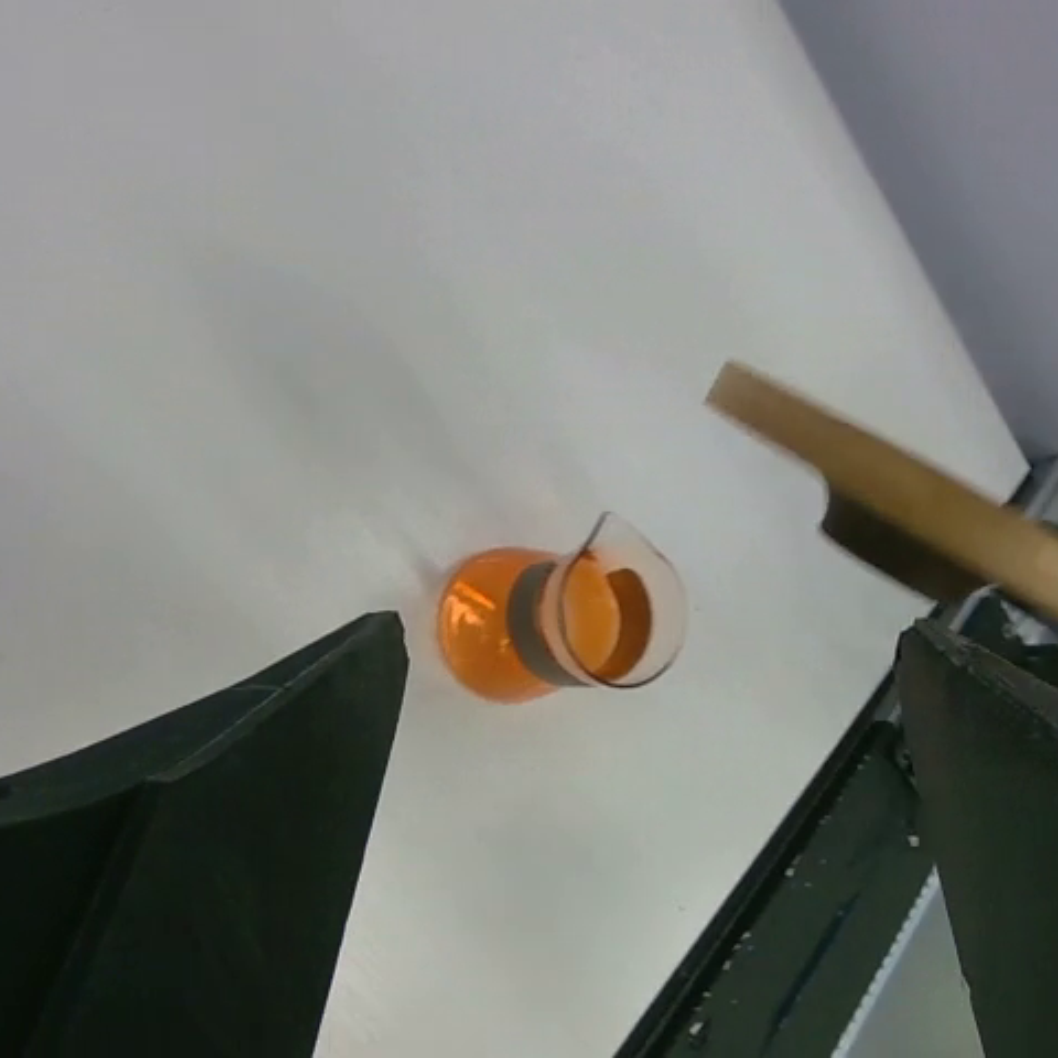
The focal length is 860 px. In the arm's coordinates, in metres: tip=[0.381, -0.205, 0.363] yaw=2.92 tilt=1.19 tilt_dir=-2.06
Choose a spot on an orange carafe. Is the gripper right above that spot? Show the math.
Orange carafe: pixel (532, 622)
Spot straight below the gripper: (273, 705)
Error right in the picture ~ 0.095 m
Error up in the picture ~ 0.037 m
Picture right, in the arm's axes = (cos(yaw), sin(yaw)) = (cos(2.92), sin(2.92)) = (-0.976, 0.220)
Picture up, in the arm's axes = (-sin(yaw), cos(yaw)) = (-0.220, -0.976)
Move = error right * picture right + error up * picture up = 0.095 * (-0.976, 0.220) + 0.037 * (-0.220, -0.976) = (-0.101, -0.015) m
New position = tip + move = (0.381, -0.205) + (-0.101, -0.015) = (0.280, -0.220) m
Distance to move = sqrt((-0.101)**2 + (-0.015)**2) = 0.102 m
Lined up (within 0.02 m)? 0.102 >= 0.02, so no
